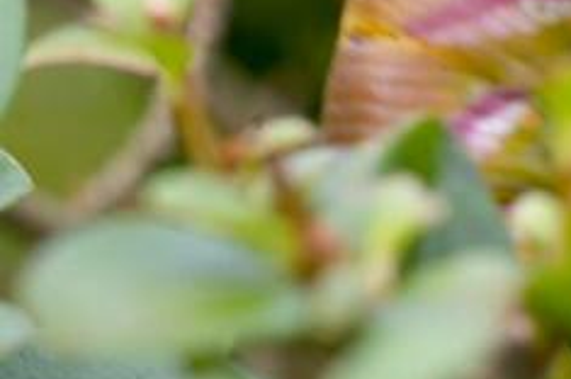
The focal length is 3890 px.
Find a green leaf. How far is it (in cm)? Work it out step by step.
Position in the image: (154, 290)
Endpoints: (20, 285), (302, 300)
Size in the image = sqrt((302 - 20)^2 + (300 - 285)^2) = 282 px
True size: about 1.7 cm
Depth = focal length * true size / size in the image = 3890 * 1.7 / 282 = 23.5 cm
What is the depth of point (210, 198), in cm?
23.8
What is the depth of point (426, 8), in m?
0.282
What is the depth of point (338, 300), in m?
0.233
